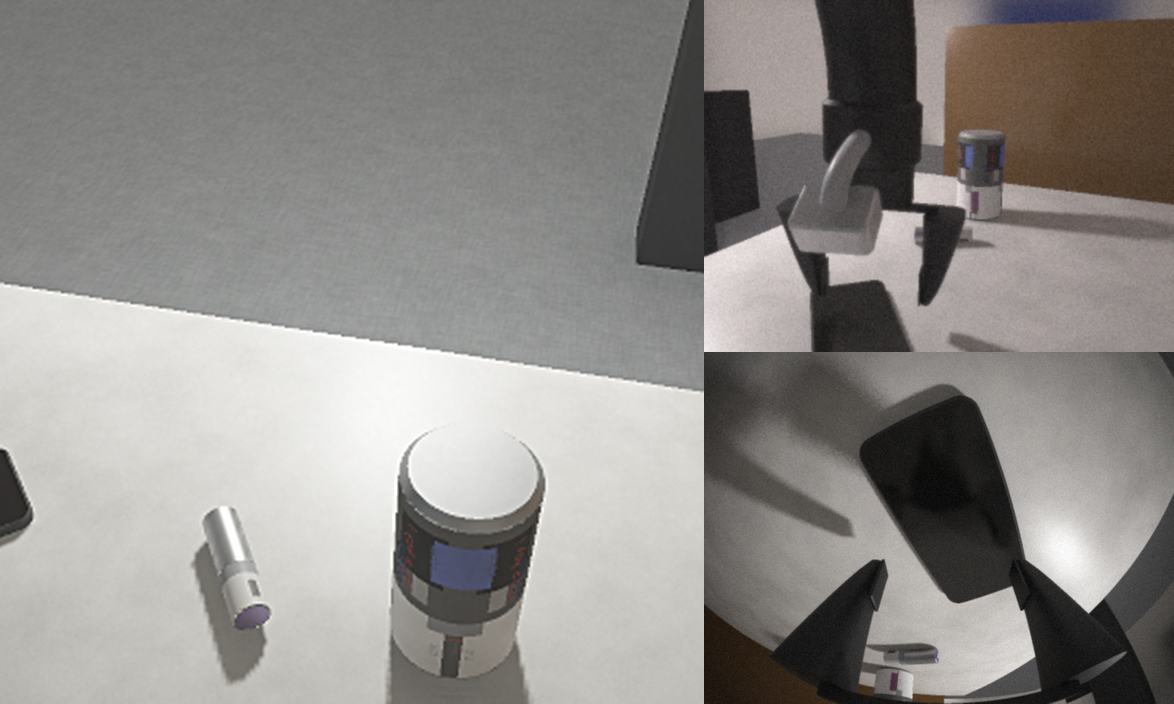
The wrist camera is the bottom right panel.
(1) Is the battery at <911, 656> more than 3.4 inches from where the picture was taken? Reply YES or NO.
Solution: YES.
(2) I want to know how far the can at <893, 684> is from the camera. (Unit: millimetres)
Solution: 237 millimetres.
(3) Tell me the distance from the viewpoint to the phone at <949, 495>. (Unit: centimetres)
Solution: 10.7 centimetres.
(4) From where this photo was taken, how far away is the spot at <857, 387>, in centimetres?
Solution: 8.1 centimetres.
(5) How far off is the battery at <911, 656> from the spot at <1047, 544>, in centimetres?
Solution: 20.1 centimetres.
